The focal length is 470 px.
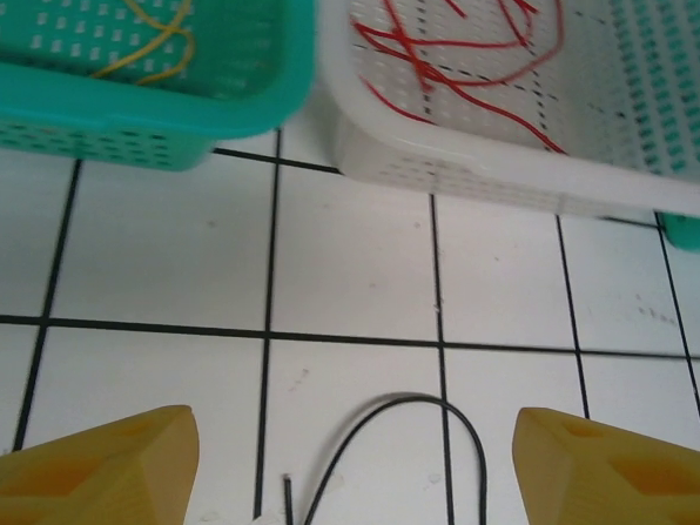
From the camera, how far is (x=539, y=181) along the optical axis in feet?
0.623

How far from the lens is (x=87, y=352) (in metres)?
0.207

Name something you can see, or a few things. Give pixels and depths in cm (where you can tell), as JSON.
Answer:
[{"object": "black cable", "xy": [415, 396]}, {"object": "white basket", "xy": [503, 181]}, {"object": "teal basket", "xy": [128, 121], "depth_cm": 13.9}]

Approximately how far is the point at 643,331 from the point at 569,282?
6.6 cm

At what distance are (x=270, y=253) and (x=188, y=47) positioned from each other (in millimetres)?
129

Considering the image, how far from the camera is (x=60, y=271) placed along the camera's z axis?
0.213 metres

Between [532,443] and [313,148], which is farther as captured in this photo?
[313,148]

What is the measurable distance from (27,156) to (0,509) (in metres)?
0.215

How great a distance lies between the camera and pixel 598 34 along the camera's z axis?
0.351 meters

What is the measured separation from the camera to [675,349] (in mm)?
327

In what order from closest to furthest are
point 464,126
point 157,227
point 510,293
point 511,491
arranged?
point 157,227 → point 511,491 → point 510,293 → point 464,126

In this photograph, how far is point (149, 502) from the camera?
73mm

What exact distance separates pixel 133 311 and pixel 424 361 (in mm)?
153

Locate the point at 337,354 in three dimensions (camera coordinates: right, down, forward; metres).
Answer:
(-0.007, 0.048, 0.245)

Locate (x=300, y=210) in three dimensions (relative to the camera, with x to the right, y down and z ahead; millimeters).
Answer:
(-28, -29, 262)

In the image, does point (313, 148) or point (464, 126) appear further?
point (464, 126)

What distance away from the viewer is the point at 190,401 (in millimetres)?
215

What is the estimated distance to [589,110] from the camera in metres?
0.347
